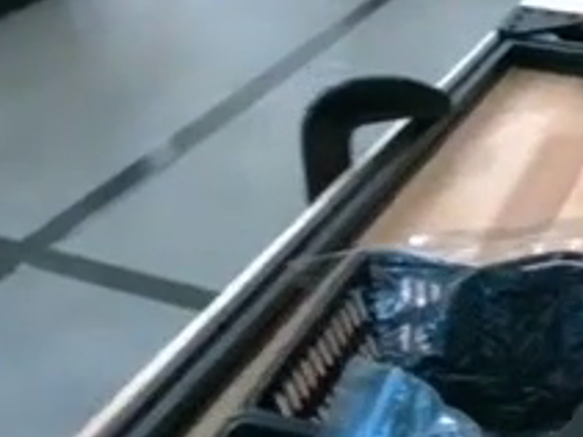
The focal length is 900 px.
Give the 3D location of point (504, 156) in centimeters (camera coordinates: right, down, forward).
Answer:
(14.5, -4.4, 60.6)

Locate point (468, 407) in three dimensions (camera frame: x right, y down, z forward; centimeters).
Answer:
(7.2, 7.8, 36.3)

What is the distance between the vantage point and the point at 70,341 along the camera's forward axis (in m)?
2.071

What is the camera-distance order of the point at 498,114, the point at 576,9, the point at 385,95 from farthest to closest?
1. the point at 576,9
2. the point at 498,114
3. the point at 385,95

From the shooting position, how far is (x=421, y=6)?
3701 mm

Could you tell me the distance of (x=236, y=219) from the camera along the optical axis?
244.8 cm

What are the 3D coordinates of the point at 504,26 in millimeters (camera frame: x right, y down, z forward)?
(181, -165, 763)

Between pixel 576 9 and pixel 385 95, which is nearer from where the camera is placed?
pixel 385 95

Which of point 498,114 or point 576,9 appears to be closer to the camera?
point 498,114

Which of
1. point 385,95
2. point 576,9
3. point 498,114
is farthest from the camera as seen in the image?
point 576,9

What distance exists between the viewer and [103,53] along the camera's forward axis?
3573mm

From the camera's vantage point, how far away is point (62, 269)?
234.2 cm

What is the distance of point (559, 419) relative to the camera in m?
0.361

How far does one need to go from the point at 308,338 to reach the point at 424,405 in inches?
3.53

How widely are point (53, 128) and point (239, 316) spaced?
272.1 cm

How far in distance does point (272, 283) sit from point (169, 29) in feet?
11.106

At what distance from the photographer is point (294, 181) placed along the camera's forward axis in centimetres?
259.4

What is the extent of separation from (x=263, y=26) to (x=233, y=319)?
3306 mm

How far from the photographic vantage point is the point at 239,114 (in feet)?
9.908

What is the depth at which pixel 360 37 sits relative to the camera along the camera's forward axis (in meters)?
3.490

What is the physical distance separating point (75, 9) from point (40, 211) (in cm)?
163.3

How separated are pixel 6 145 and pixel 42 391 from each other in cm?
126.1
